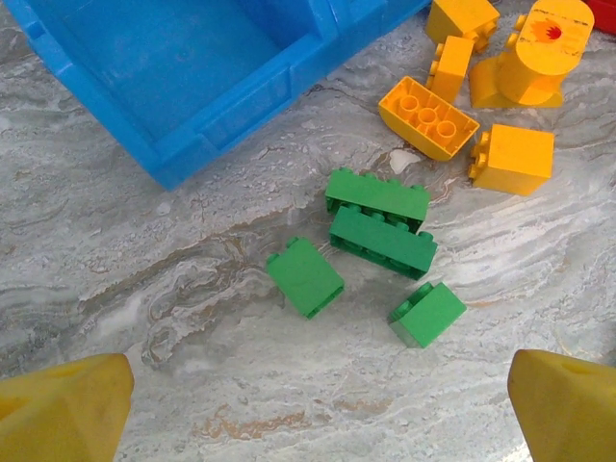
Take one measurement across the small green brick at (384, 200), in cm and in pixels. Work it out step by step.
Physical size ~ 6.3 cm
Endpoints: (328, 186), (427, 211)
Apparent size = sqrt((427 - 328)**2 + (211 - 186)**2) = 102 px
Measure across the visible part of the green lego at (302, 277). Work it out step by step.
Physical size ~ 3.1 cm
Endpoints: (284, 293), (324, 258)
Apparent size = sqrt((324 - 284)**2 + (293 - 258)**2) = 53 px
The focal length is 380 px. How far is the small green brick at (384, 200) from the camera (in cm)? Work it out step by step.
Depth = focal length * physical size / apparent size = 380 * 6.3 / 102 = 23.5 cm
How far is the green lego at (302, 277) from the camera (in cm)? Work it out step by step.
Depth = focal length * physical size / apparent size = 380 * 3.1 / 53 = 22.2 cm
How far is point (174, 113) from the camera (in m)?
0.301
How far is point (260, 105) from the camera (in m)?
0.252
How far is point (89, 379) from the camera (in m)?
0.078
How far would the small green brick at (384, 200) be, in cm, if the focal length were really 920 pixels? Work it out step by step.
Depth = focal length * physical size / apparent size = 920 * 6.3 / 102 = 56.8 cm
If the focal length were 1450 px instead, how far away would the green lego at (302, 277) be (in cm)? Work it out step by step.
Depth = focal length * physical size / apparent size = 1450 * 3.1 / 53 = 84.8 cm
